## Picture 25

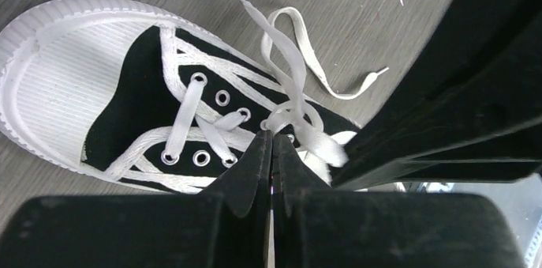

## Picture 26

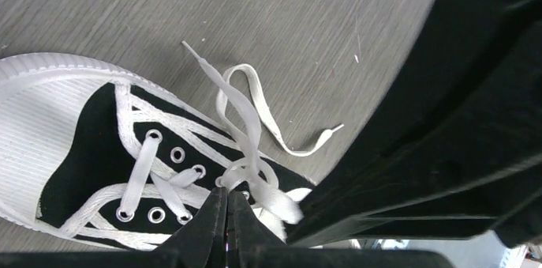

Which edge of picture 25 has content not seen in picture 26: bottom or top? Bottom
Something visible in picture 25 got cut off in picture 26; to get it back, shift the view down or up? Down
